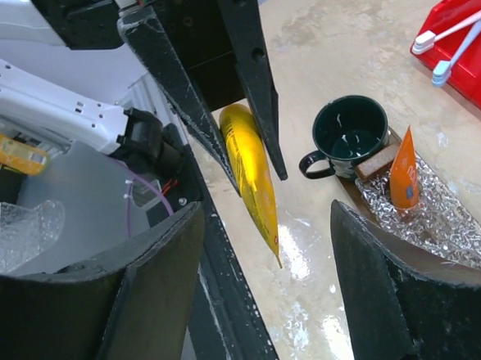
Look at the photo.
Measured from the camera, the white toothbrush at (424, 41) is 438 millimeters away.
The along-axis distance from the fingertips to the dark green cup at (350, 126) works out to 251 millimeters.
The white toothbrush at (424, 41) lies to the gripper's right.
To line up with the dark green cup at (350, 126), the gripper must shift right.
